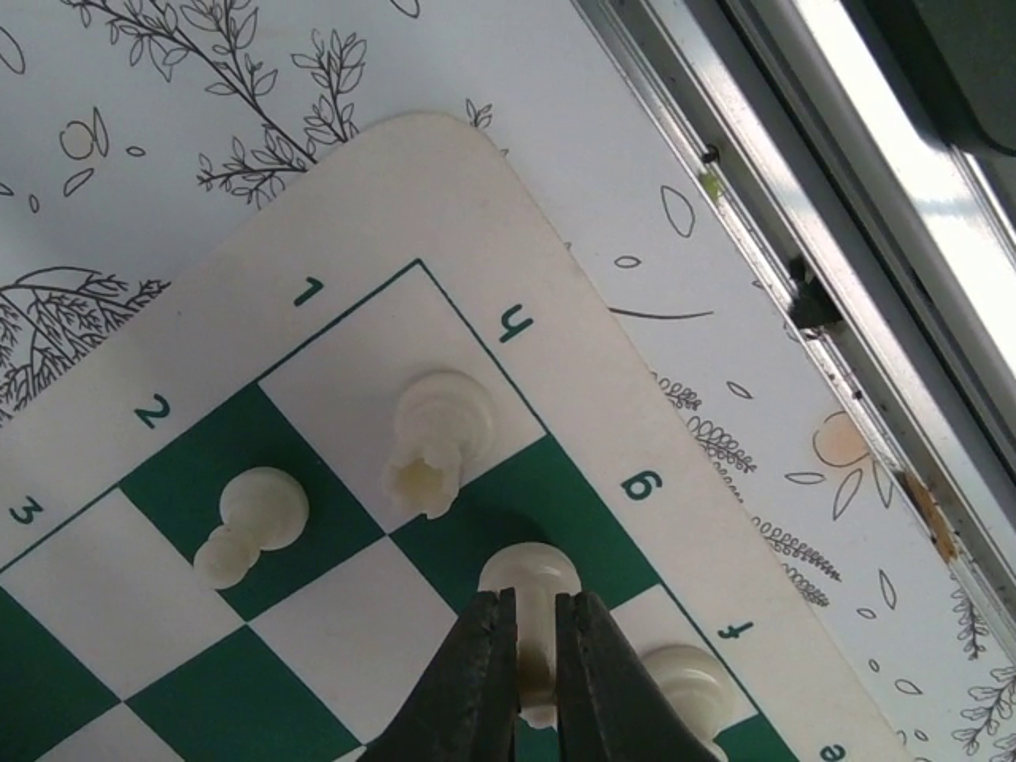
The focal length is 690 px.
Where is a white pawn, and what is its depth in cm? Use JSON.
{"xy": [264, 500], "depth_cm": 12.3}
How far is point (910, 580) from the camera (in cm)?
12.9
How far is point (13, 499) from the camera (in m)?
0.132
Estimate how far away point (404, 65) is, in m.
0.108
